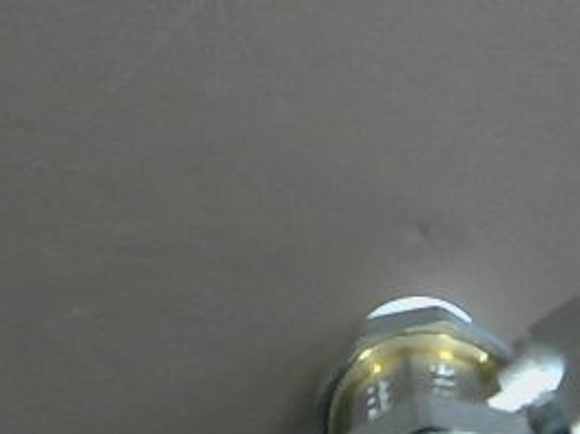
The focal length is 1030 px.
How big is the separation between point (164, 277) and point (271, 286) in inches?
0.94

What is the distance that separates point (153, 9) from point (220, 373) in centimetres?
8.2

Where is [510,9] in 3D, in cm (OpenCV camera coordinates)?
(4.6, -4.4, 21.3)

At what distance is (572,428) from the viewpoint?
0.526ft

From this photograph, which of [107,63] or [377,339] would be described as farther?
[107,63]

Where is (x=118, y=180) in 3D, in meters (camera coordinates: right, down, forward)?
(-0.038, -0.008, 0.228)

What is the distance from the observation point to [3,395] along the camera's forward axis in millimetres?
241

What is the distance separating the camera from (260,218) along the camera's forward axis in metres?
0.23

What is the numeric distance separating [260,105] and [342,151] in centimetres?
2.0

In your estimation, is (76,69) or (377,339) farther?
(76,69)

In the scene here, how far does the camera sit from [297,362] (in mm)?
234

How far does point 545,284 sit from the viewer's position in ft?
0.74

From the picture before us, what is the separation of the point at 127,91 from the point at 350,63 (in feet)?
0.16

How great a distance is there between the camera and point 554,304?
0.743ft

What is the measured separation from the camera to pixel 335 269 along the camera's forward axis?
0.23 metres

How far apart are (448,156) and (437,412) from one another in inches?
2.96

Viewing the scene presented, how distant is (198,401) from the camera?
0.780 feet

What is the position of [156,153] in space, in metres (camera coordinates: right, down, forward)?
(-0.029, -0.014, 0.226)

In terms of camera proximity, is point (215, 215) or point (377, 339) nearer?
point (377, 339)

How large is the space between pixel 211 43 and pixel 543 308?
9.3cm

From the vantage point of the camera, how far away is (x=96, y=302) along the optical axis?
0.769 ft
